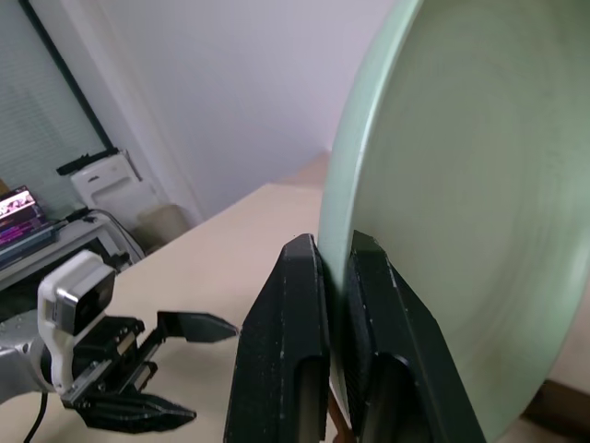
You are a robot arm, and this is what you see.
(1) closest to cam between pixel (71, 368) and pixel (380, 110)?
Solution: Pixel (380, 110).
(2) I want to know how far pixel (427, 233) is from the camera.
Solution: Approx. 12.2 cm.
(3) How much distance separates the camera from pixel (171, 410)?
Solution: Approx. 22.6 cm.
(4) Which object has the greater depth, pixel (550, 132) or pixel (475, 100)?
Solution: Pixel (550, 132).
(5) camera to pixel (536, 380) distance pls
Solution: Approx. 16.9 cm.
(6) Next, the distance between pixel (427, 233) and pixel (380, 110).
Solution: Approx. 6.3 cm.
